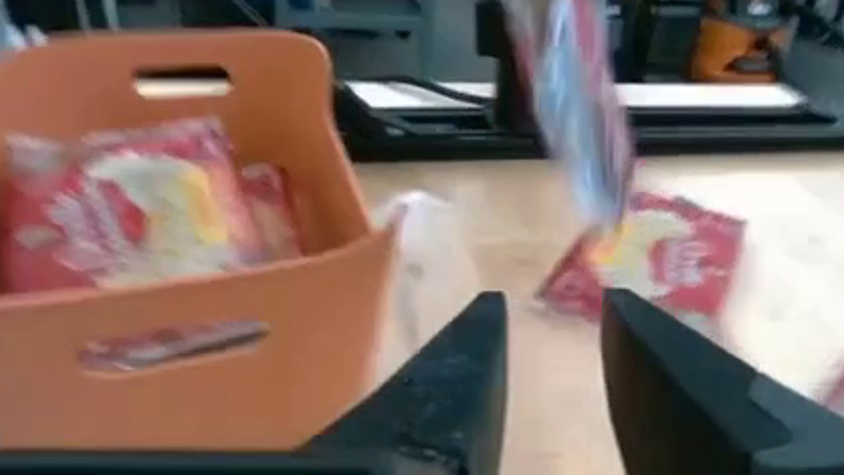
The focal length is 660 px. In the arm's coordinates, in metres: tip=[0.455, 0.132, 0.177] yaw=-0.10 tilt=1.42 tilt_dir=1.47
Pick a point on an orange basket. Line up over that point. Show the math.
Orange basket: at (249, 399)
Spot straight below the gripper: below the image
Offset right in the image ≈ -0.102 m
Offset up in the image ≈ 0.103 m
Image right, in the arm's axes = (cos(yaw), sin(yaw)) = (cos(-0.10), sin(-0.10)) = (0.995, -0.100)
Image up, in the arm's axes = (-sin(yaw), cos(yaw)) = (0.100, 0.995)
Move = offset right × image right + offset up × image up = -0.102 × (0.995, -0.100) + 0.103 × (0.100, 0.995) = (-0.091, 0.113) m
Target = tip + move = (0.455, 0.132) + (-0.091, 0.113) = (0.364, 0.245) m
Distance to move = √((-0.091)² + 0.113²) = 0.145 m
Lined up before moving (within 0.02 m)? 0.145 ≥ 0.02, so no
